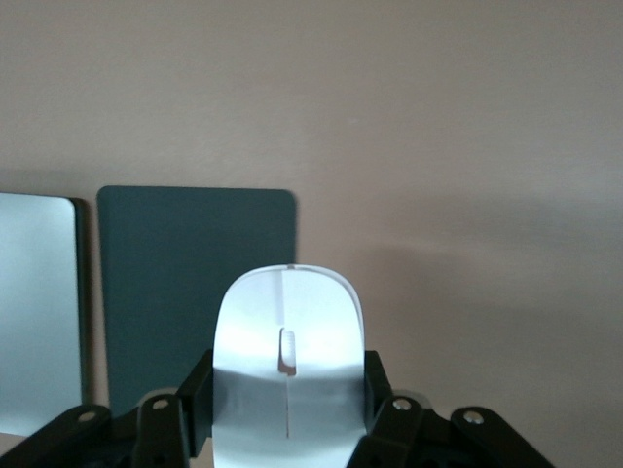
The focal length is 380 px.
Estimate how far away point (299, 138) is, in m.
0.27
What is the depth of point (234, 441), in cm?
13.2
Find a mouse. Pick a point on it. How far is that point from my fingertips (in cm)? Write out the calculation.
Where the fingertips would meet: pixel (290, 381), depth: about 16.4 cm
Mouse: pixel (290, 346), depth: about 13.3 cm
Ahead = object depth - fingertip depth = 13.3 - 16.4 = -3.1 cm
Right of the fingertips: about 0.2 cm
Down from the fingertips: about -2.4 cm
Distance = sqrt(ahead^2 + right^2 + down^2) = sqrt((-3.1)^2 + 0.2^2 + (-2.4)^2) = 3.9 cm
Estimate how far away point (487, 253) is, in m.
0.27
